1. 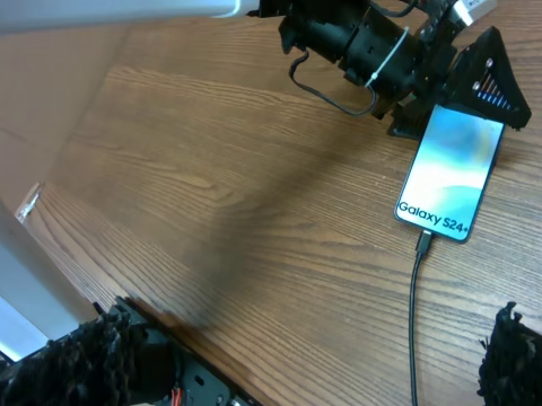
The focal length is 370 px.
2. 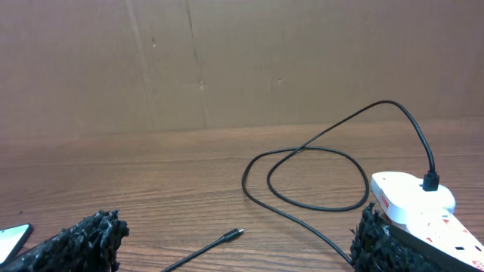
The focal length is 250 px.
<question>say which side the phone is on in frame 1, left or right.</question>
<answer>right</answer>
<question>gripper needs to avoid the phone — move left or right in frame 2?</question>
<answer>right</answer>
